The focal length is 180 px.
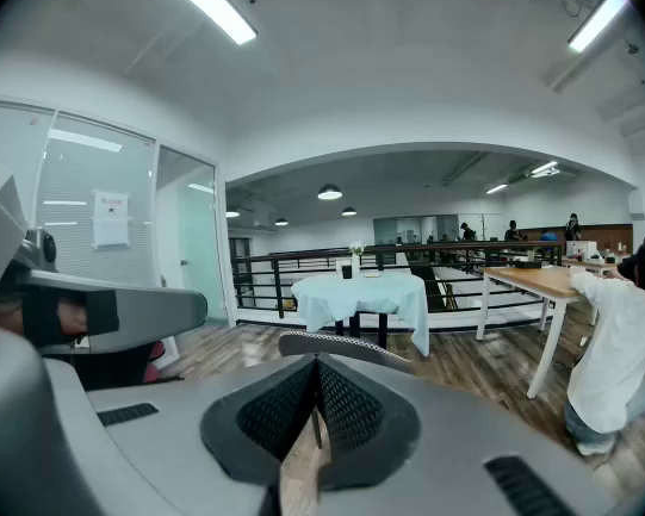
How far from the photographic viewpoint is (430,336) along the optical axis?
1692 mm

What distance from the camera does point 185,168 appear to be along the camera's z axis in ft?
6.54

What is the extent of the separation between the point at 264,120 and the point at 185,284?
277.2 cm

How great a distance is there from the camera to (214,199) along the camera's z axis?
7.210 ft

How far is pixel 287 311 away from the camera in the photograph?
258.0 cm

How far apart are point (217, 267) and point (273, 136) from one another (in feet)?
6.37

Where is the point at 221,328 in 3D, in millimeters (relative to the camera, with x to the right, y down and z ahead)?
(-1435, 988, 2228)

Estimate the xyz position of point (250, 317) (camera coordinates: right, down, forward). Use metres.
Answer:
(-1.053, 0.874, 2.449)

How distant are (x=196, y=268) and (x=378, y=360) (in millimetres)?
2862

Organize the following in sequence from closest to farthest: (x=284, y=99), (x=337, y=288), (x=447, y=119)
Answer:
(x=337, y=288)
(x=447, y=119)
(x=284, y=99)

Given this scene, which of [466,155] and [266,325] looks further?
[466,155]

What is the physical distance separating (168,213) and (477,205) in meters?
7.47

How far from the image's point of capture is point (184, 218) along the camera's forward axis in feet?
7.78

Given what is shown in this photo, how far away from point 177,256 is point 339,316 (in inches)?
112.68

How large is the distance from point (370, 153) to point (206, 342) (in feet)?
9.98

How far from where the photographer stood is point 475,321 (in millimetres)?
1686

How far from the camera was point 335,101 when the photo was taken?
189.6cm

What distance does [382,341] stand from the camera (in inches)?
57.67

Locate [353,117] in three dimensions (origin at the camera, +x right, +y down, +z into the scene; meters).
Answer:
(0.380, -1.713, 1.866)

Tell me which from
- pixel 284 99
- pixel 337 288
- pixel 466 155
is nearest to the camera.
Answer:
pixel 337 288

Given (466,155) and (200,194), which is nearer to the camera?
(200,194)

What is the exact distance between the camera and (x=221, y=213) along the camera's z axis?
2.25m

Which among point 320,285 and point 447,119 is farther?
point 447,119
